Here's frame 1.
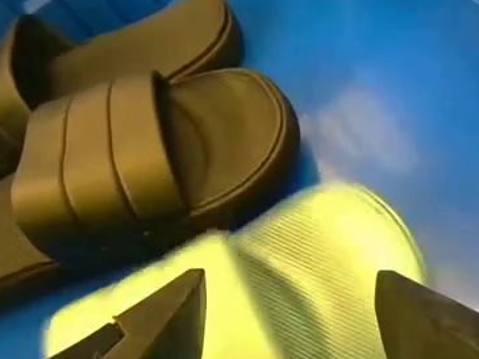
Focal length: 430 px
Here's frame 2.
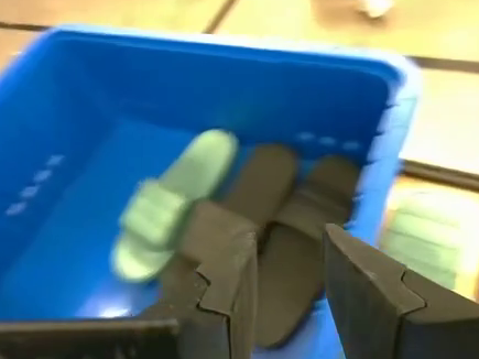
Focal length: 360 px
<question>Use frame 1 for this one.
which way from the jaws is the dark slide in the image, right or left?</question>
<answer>left</answer>
